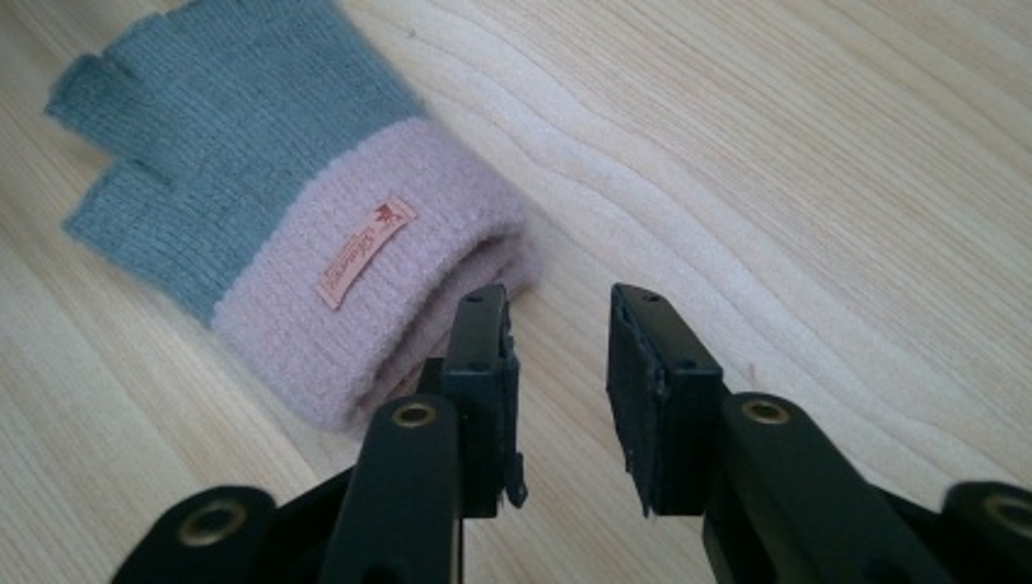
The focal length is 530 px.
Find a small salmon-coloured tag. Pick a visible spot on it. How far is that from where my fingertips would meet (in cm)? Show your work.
Where the fingertips would meet: at (557, 322), depth ~ 11.2 cm
Small salmon-coloured tag: at (393, 215), depth ~ 13.4 cm
Forward = object depth - fingertip depth = 13.4 - 11.2 = 2.2 cm
Right of the fingertips ~ -4.0 cm
Down from the fingertips ~ -2.6 cm
Total distance = sqrt(forward**2 + right**2 + down**2) = sqrt(2.2**2 + (-4.0)**2 + (-2.6)**2) = 5.3 cm
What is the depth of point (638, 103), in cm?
18.4
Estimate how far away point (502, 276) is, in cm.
14.9
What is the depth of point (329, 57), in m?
0.18
